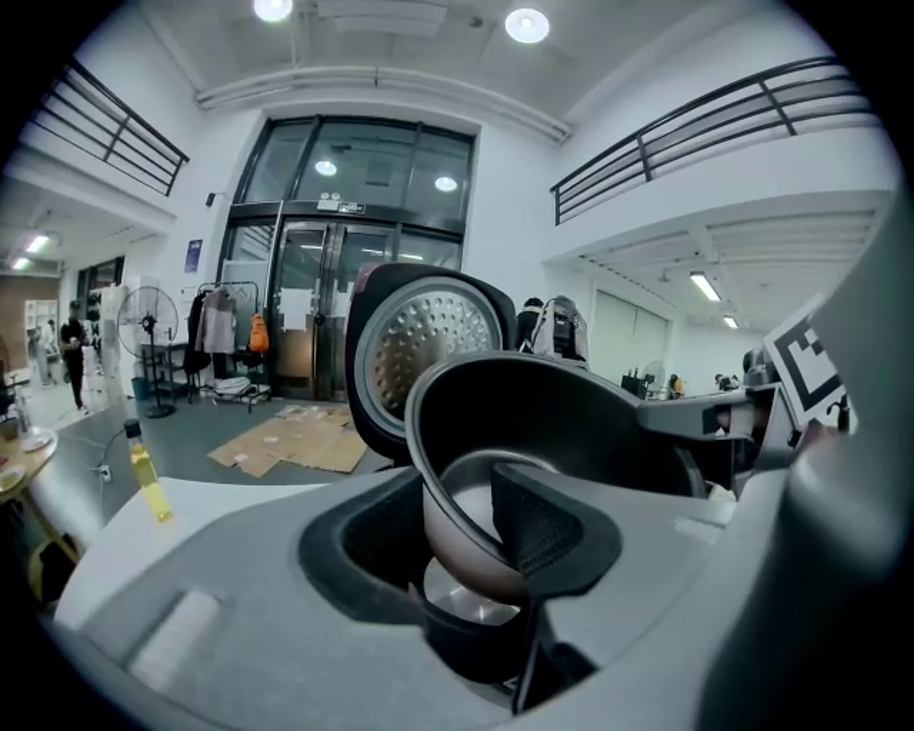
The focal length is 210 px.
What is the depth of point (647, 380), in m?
3.369
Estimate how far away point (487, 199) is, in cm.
251.3
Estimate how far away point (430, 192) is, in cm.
261.9
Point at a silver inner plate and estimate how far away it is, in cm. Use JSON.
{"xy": [433, 319], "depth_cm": 27.4}
